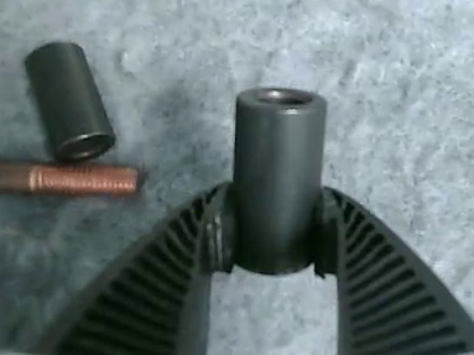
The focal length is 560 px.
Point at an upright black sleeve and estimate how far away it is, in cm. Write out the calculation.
Position in the image: (280, 162)
Edges: (273, 275), (281, 88)
Size in the image = √((281 − 273)² + (275 − 88)²) = 187 px
True size ≈ 4.0 cm
Distance from the camera = focal length × true size / size in the image = 560 × 4.0 / 187 = 12.0 cm
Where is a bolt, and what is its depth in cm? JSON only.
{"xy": [25, 176], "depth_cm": 16.4}
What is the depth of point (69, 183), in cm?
16.3
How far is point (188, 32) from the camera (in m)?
0.189
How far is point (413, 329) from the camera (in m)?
0.085
